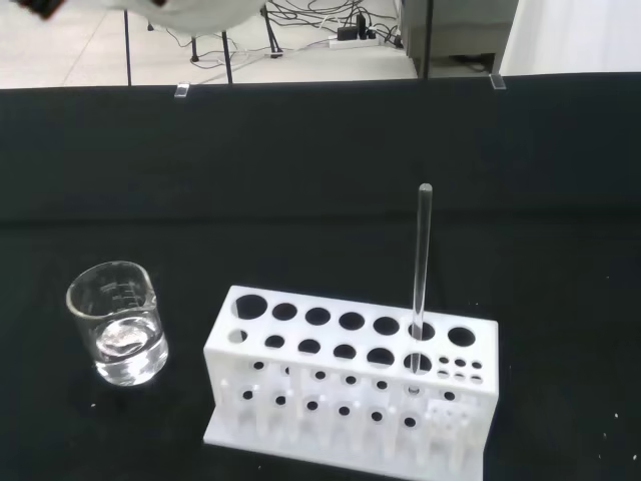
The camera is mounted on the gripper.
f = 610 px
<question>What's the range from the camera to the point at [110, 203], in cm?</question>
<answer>The point at [110, 203] lies at roughly 76.5 cm from the camera.</answer>
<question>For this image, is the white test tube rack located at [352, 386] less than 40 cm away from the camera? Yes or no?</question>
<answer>No.</answer>
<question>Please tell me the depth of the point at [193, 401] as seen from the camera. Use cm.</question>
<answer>The range from the camera to the point at [193, 401] is 55.2 cm.</answer>
